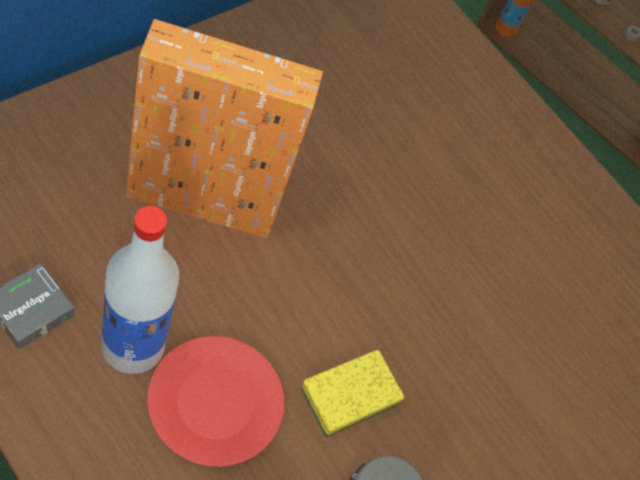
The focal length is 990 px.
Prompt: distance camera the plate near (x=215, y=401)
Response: about 1.19 m

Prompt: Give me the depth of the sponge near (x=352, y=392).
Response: about 1.21 m

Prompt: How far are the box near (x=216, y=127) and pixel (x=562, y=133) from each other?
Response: about 0.63 m

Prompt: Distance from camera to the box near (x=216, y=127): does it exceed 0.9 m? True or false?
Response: true

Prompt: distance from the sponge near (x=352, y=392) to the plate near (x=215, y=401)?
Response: about 0.17 m

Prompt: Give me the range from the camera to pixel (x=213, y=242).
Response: about 1.30 m

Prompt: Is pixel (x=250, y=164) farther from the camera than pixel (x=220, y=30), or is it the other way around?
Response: pixel (x=220, y=30)

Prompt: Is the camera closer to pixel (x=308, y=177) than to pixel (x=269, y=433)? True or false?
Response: false

